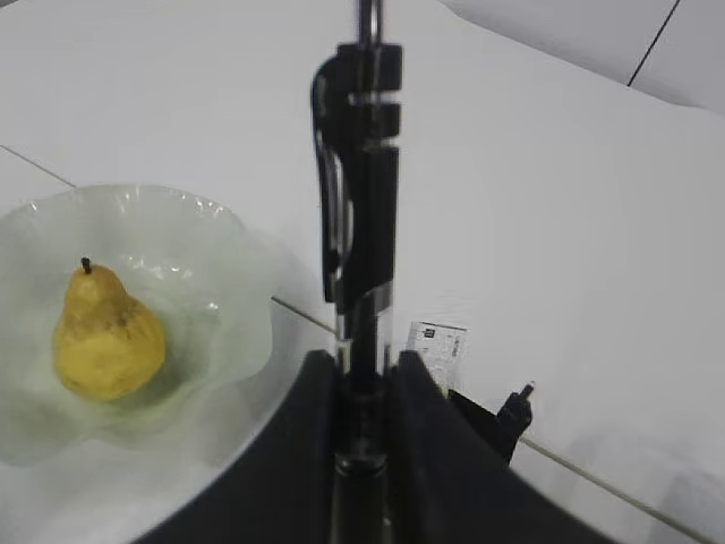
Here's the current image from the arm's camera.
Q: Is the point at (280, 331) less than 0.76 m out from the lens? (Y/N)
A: Y
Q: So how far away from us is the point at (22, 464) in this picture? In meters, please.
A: 0.295 m
